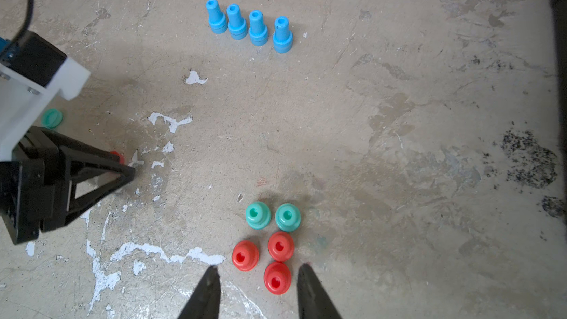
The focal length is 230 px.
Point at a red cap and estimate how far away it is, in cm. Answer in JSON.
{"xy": [277, 272], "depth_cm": 20.1}
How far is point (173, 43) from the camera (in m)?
0.35
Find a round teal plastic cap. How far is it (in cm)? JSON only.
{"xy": [288, 215], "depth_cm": 21.8}
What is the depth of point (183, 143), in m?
0.29
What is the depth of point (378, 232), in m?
0.23
